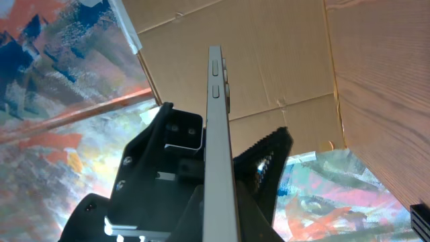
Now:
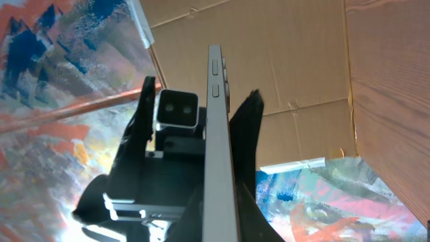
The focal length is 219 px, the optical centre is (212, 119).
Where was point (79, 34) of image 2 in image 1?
[66, 43]
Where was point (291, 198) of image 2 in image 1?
[285, 193]
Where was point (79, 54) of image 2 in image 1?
[67, 63]
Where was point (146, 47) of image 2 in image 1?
[134, 53]
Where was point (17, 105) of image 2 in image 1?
[6, 117]
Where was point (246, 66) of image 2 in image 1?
[234, 67]
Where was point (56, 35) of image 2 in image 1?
[43, 45]
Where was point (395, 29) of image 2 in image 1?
[370, 27]
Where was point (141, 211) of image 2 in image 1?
moved
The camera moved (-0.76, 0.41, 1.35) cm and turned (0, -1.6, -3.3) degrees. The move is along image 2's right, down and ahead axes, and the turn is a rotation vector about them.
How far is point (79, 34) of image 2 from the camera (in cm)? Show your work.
In image 1: (66, 43)
Lens distortion: small
Corrected for the turn = (66, 43) rotated by (0, 1.6, 3.3) degrees = (79, 36)
Shift in y = 36 - 34 = 2 px, too small to triangulate
Estimated depth ~ 76.8 cm
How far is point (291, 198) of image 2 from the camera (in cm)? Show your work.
In image 1: (285, 193)
Lens distortion: small
Corrected for the turn = (285, 193) rotated by (0, 1.6, 3.3) degrees = (287, 198)
Shift in x = 287 - 291 = -4 px, too small to triangulate
Estimated depth ~ 87.4 cm
